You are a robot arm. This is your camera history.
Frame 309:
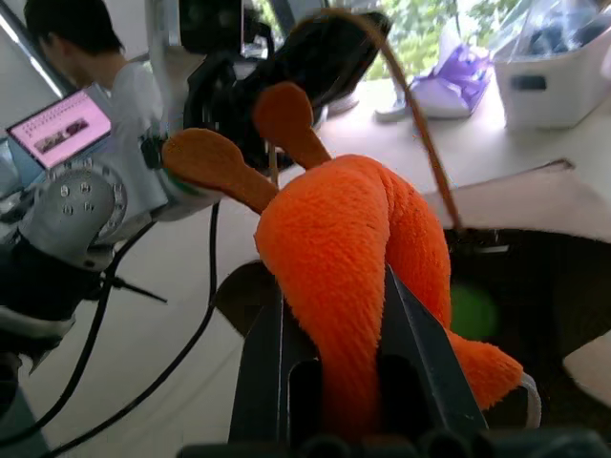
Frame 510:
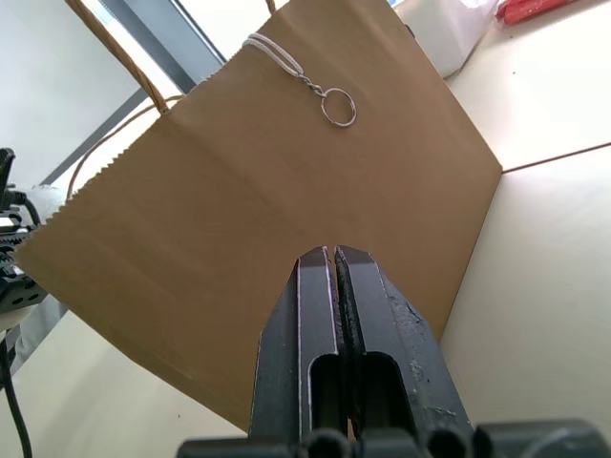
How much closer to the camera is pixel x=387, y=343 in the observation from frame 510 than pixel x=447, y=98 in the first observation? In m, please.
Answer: 0.480 meters.
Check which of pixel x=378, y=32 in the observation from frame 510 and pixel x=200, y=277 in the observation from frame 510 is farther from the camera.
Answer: Pixel x=378, y=32 in the observation from frame 510.
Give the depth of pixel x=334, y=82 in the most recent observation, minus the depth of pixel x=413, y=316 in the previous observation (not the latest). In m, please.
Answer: 0.103 meters.
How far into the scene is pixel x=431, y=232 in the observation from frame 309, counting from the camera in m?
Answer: About 0.106 meters.
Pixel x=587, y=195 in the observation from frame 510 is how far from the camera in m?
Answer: About 0.197 meters.
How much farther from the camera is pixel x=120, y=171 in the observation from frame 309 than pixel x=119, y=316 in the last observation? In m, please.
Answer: 0.117 meters.
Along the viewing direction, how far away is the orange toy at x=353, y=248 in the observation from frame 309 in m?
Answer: About 0.070 meters.
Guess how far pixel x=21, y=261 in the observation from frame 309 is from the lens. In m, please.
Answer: About 0.220 meters.
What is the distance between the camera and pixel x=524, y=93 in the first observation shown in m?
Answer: About 0.425 meters.
